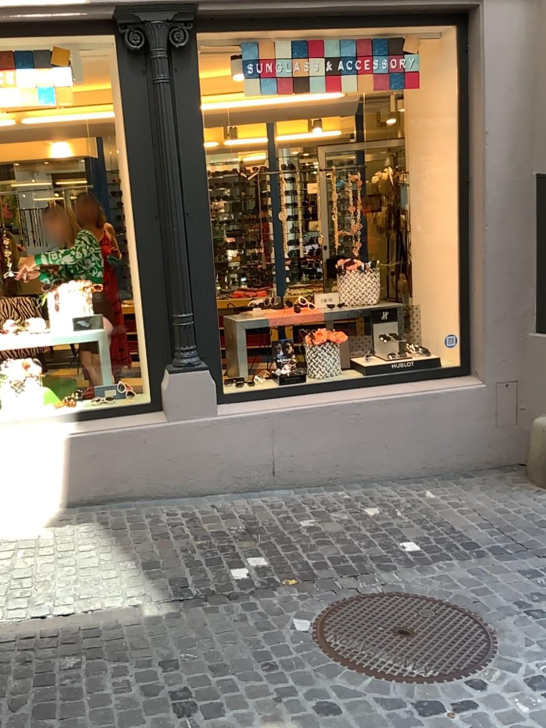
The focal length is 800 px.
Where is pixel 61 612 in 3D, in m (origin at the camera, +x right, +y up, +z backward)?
(-0.92, -1.08, -3.43)

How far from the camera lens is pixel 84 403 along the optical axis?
4812 millimetres

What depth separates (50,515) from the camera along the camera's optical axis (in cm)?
453

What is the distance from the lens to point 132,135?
4.47 meters

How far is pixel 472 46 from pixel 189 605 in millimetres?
3555

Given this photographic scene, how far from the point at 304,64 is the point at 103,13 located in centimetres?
118

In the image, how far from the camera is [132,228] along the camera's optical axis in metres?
4.59

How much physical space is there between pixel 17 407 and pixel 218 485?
4.22 feet

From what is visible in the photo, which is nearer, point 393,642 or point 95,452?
point 393,642

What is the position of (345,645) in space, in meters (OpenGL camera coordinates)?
(0.28, -1.10, -3.12)

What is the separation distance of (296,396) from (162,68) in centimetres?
207

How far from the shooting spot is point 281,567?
153 inches

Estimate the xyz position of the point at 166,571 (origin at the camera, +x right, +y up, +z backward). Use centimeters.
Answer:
(-52, -100, -384)

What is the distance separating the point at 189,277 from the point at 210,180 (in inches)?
25.9

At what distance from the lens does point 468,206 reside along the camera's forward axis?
16.3 feet

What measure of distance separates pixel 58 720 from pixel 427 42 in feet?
14.0

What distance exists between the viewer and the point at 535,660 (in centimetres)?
304

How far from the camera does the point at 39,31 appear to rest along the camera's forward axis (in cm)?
424

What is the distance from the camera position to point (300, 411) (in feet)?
16.0
